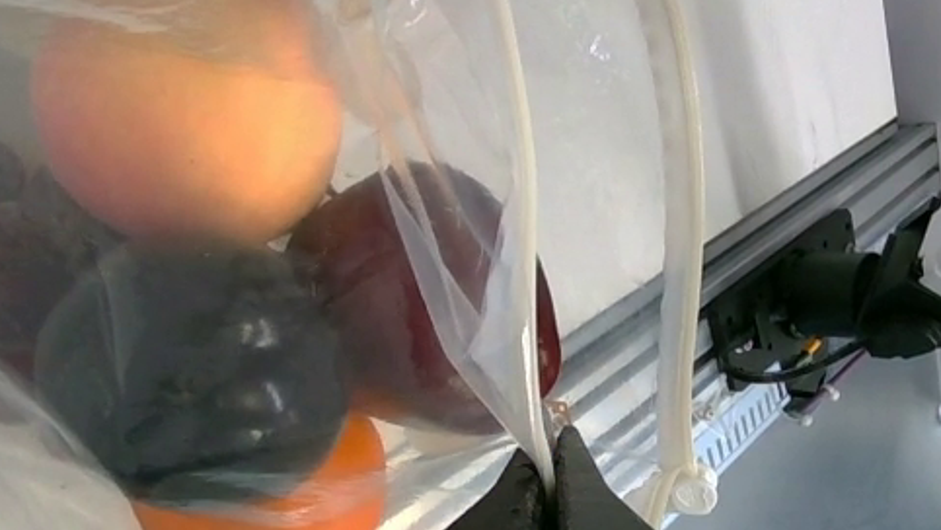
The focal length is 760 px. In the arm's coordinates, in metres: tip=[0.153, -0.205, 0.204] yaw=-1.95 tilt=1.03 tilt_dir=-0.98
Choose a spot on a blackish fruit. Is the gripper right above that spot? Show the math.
Blackish fruit: pixel (191, 373)
Where the gripper would land: (209, 363)
Gap right in the picture ≈ -0.045 m
Gap up in the picture ≈ 0.012 m
Picture right, in the arm's axes = (cos(yaw), sin(yaw)) = (cos(-1.95), sin(-1.95)) = (-0.370, -0.929)
Picture up, in the arm's axes = (-sin(yaw), cos(yaw)) = (0.929, -0.370)
Move = gap right · picture right + gap up · picture up = -0.045 · (-0.370, -0.929) + 0.012 · (0.929, -0.370) = (0.028, 0.037) m
Target = tip + move = (0.153, -0.205) + (0.028, 0.037) = (0.181, -0.168) m
Length of the move = √(0.028² + 0.037²) = 0.046 m
Lined up (within 0.02 m)? 0.046 ≥ 0.02, so no
